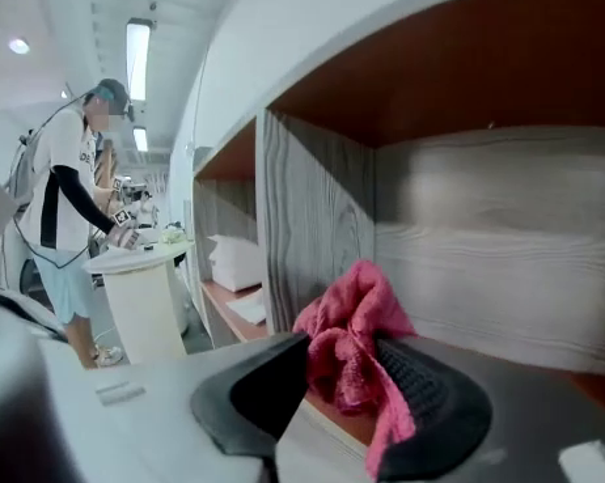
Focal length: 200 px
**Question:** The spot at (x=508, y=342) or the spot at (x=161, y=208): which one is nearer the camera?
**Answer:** spot at (x=508, y=342)

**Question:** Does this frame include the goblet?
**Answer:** No

